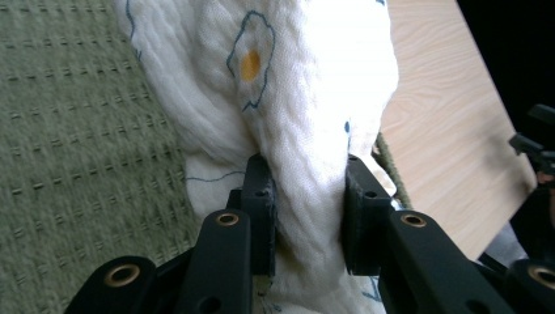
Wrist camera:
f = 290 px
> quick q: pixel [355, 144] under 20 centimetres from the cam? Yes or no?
yes
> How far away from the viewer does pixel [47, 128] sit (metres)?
about 0.193 metres
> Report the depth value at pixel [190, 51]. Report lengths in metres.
about 0.095 metres
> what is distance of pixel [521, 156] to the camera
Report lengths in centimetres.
about 57.5 centimetres
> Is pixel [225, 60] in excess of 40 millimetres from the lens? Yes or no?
yes
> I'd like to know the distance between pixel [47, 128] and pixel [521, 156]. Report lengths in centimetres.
about 75.9 centimetres
